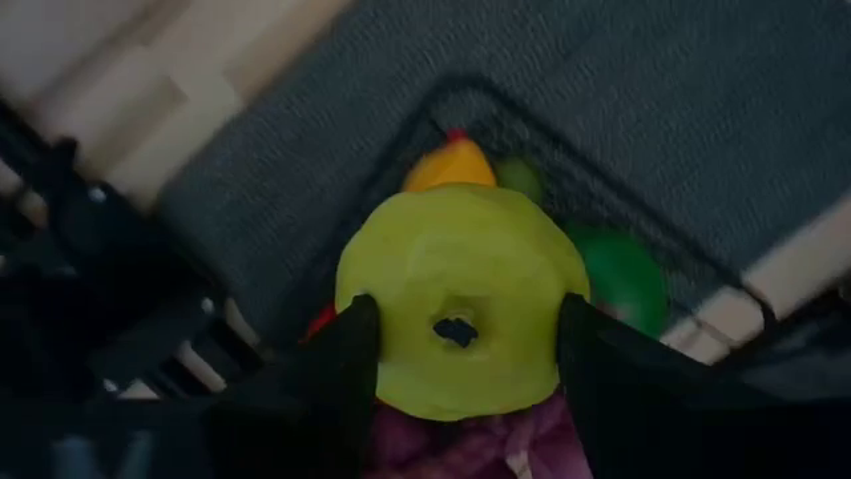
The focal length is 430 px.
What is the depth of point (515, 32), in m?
0.299
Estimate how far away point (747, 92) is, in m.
0.317
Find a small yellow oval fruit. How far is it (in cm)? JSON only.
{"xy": [454, 164], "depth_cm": 23.8}
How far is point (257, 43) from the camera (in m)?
0.295
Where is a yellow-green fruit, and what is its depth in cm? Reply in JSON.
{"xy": [459, 253], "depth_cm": 9.9}
